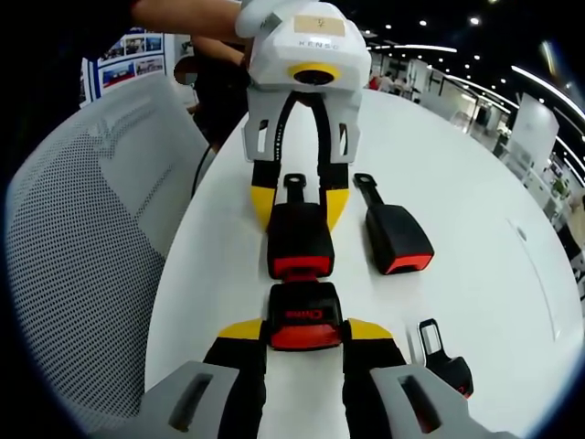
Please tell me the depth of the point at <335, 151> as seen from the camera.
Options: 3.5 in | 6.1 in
6.1 in
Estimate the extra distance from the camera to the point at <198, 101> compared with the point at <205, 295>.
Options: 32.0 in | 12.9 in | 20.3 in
32.0 in
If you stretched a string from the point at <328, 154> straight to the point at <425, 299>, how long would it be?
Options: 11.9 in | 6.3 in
6.3 in
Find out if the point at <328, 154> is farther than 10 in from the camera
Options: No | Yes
No
